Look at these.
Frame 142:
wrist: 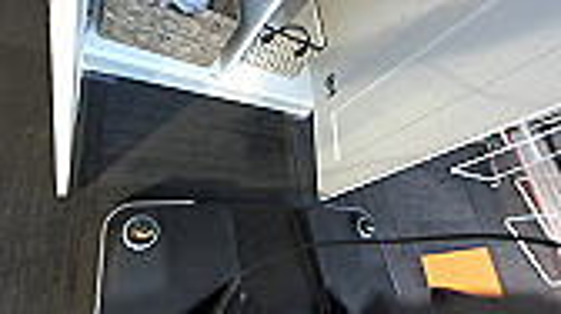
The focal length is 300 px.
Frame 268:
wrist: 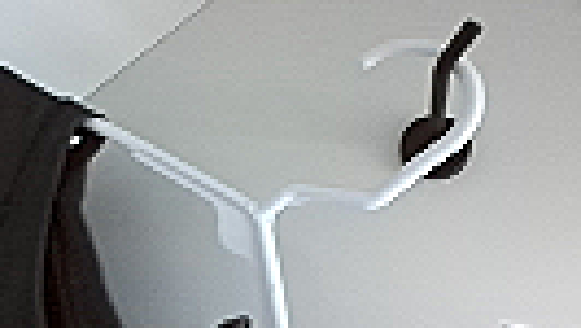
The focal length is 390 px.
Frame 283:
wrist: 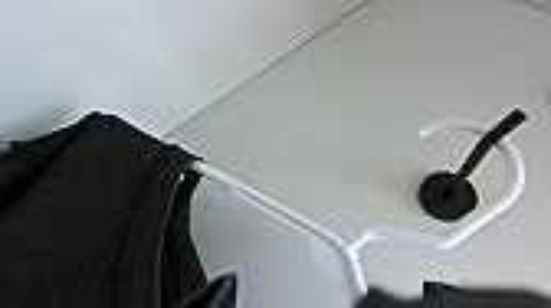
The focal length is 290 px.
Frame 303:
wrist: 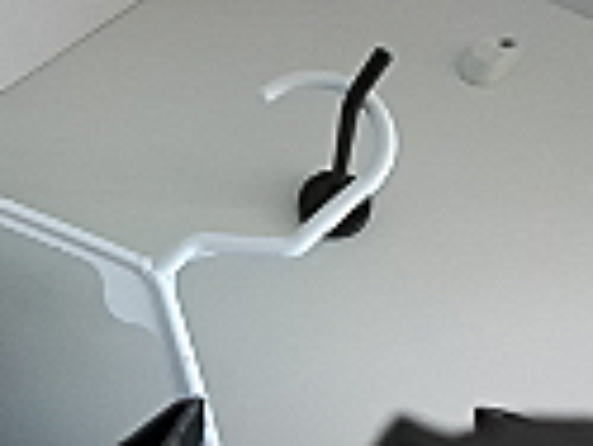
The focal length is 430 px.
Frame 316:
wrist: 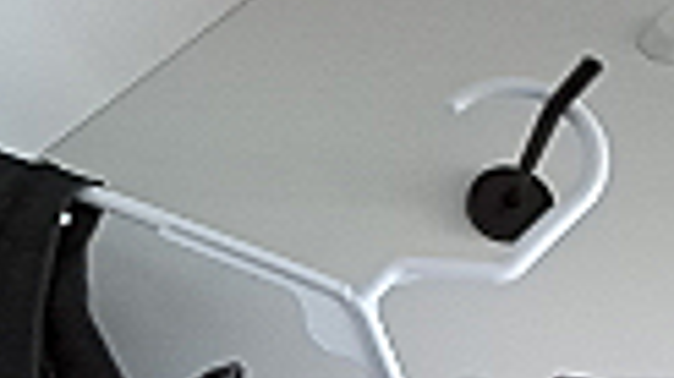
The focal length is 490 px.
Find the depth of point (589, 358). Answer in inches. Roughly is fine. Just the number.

10

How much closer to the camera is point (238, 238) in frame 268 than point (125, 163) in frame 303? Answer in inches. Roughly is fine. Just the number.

4

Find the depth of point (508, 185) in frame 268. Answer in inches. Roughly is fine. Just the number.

10

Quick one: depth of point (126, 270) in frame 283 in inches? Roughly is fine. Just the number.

8

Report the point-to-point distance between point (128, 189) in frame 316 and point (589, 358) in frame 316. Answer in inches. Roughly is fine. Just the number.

12

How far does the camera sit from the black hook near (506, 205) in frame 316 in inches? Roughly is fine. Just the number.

11

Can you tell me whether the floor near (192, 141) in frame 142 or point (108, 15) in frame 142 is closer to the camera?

point (108, 15) in frame 142

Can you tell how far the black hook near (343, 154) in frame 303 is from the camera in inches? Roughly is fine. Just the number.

9

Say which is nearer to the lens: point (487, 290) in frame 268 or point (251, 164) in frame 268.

point (487, 290) in frame 268

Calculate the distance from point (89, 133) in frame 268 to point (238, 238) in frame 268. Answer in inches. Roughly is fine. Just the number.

5

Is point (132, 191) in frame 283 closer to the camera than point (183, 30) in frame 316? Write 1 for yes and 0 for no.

1

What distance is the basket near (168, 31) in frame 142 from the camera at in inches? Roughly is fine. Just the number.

30

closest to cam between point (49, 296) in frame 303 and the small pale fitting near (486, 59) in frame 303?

point (49, 296) in frame 303

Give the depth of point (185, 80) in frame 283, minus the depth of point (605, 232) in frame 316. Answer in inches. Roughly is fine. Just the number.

2

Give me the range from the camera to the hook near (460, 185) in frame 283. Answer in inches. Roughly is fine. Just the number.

9

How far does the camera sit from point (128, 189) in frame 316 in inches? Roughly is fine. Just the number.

13

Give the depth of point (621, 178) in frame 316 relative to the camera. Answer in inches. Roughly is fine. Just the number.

12

